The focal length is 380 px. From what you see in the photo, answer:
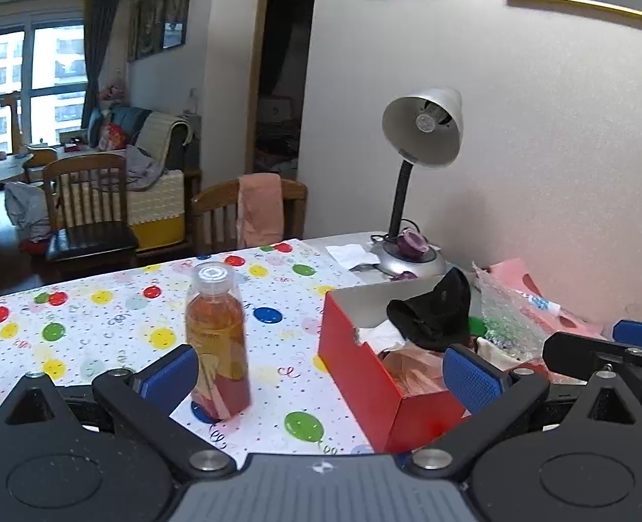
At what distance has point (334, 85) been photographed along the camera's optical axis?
3.675 ft

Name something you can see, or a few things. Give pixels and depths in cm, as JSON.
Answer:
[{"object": "black cloth", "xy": [432, 312], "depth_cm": 46.2}, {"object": "red cardboard box", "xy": [366, 376], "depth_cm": 39.8}, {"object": "balloon-print tablecloth", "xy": [86, 320], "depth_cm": 52.5}, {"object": "desk lamp", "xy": [422, 132], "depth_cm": 60.0}, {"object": "orange drink bottle", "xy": [218, 345], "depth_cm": 35.9}]

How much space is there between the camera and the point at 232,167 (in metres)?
2.241

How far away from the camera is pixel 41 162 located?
309.9cm

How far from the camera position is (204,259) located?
2.467ft

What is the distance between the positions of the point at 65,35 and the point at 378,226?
4.566m

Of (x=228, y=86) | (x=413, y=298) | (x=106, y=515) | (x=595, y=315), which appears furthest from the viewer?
(x=228, y=86)

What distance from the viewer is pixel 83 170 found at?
1531 mm

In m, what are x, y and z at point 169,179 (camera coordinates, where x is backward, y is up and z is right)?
(-1.884, 0.431, -0.809)

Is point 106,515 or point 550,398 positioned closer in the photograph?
point 106,515

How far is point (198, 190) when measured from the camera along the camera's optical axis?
212.4cm

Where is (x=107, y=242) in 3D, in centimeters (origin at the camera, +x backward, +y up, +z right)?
(-148.1, 7.9, -93.3)

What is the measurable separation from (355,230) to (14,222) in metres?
2.226

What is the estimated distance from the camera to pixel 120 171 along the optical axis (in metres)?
1.631

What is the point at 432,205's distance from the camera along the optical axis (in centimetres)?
94.2

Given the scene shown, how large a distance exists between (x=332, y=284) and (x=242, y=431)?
1.226ft

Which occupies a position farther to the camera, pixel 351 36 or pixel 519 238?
pixel 351 36

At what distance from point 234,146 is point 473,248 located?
1.721 metres
